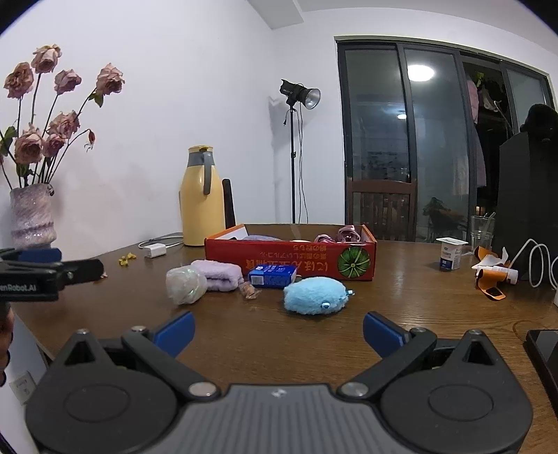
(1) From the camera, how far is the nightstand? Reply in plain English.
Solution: I don't see any nightstand in this image.
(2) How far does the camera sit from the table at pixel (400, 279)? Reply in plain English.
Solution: The table at pixel (400, 279) appears at a camera distance of 44.7 cm.
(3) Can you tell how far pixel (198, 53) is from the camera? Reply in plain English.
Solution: In camera coordinates, pixel (198, 53) has a depth of 101.6 cm.
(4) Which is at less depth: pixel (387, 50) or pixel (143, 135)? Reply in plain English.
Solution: Comparing pixel (387, 50) and pixel (143, 135), the smaller distance from the camera belongs to pixel (143, 135).
